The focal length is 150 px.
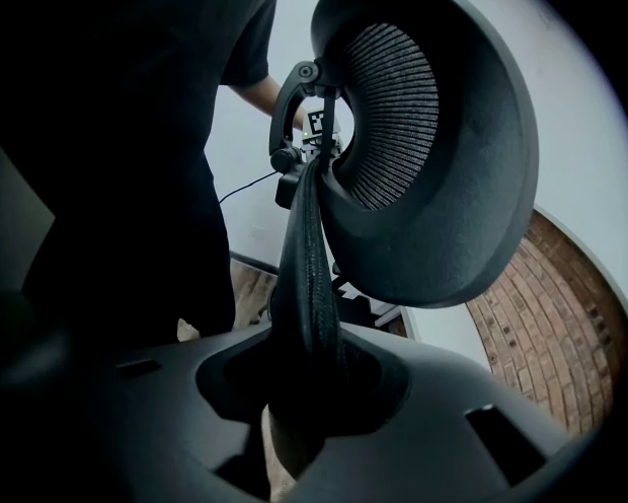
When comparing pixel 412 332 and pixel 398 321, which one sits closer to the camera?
pixel 412 332

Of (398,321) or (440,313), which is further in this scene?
(398,321)

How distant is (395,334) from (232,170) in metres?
1.720

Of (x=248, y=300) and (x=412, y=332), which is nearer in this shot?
(x=412, y=332)

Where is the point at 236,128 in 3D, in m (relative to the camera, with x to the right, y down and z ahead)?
(-0.422, -0.677, 0.646)

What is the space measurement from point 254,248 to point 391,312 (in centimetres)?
125.0

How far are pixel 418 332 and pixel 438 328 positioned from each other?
0.144 metres

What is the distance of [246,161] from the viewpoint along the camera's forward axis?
29.92 inches

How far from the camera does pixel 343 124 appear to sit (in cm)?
60.8

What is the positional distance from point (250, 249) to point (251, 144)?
0.736 metres

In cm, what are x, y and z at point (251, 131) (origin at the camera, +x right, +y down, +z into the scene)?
(-33.2, -64.7, 66.0)

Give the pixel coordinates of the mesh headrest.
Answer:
(433, 165)

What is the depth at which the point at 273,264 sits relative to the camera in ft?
3.949

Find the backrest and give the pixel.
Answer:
(305,267)

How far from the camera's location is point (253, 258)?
1.183 metres

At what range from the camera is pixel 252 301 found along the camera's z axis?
1037 millimetres

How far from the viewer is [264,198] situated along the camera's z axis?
34.65 inches

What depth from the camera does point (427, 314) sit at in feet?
1.658

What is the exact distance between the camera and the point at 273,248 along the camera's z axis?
110.6 centimetres
